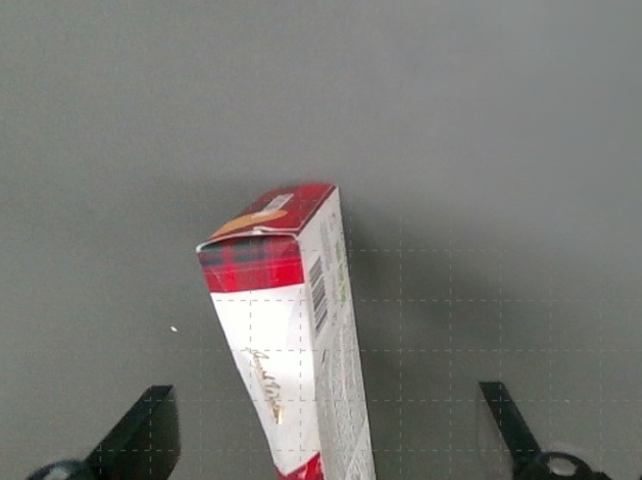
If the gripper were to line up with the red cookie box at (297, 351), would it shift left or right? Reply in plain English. Left, no doubt.
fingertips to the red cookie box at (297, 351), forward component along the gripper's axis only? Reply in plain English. The red cookie box at (297, 351): 55 mm.
